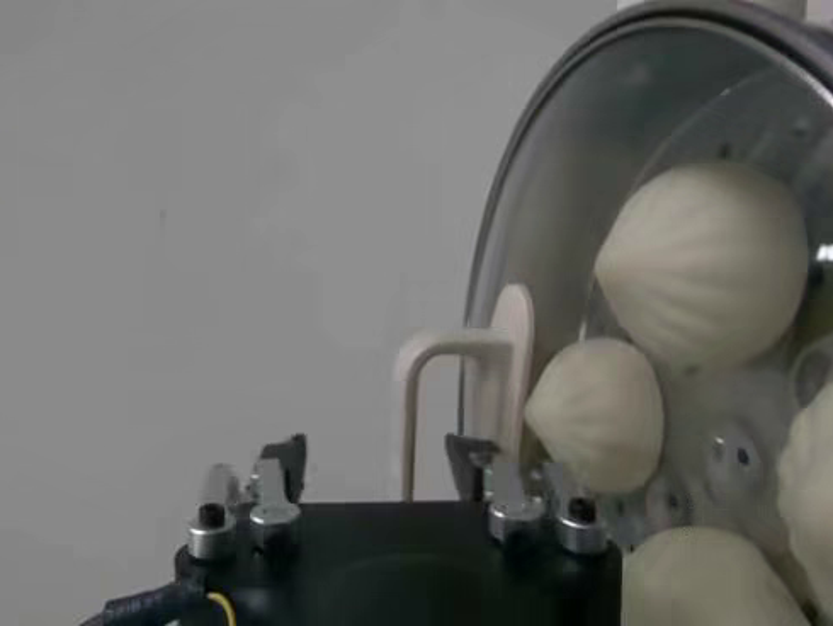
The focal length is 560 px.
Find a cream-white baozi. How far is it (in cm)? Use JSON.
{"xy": [702, 256], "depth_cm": 18.9}
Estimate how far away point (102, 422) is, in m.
0.508
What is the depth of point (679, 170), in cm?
20.6
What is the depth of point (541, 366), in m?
0.313
